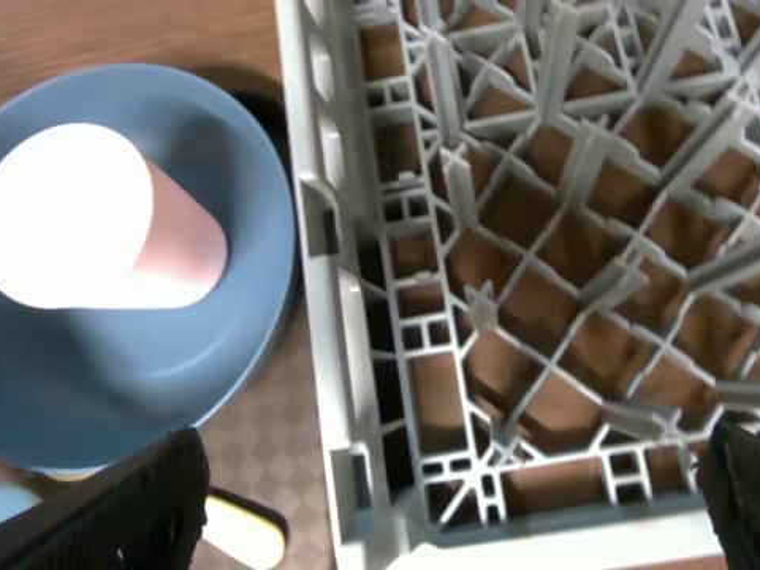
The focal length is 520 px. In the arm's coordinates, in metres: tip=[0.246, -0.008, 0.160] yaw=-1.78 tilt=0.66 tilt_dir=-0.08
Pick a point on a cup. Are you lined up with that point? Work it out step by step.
Cup: pixel (95, 236)
Going straight down, the gripper lands at: (479, 427)
Gap right in the picture: about -0.149 m
Gap up in the picture: about 0.075 m
Picture right, in the arm's axes = (cos(yaw), sin(yaw)) = (cos(-1.78), sin(-1.78)) = (-0.208, -0.978)
Picture up, in the arm's axes = (-sin(yaw), cos(yaw)) = (0.978, -0.208)
Move = gap right * picture right + gap up * picture up = -0.149 * (-0.208, -0.978) + 0.075 * (0.978, -0.208) = (0.104, 0.130) m
Target = tip + move = (0.246, -0.008) + (0.104, 0.130) = (0.350, 0.122) m
Distance to move = sqrt(0.104^2 + 0.130^2) = 0.166 m
Lined up (within 0.02 m)? 0.166 >= 0.02, so no
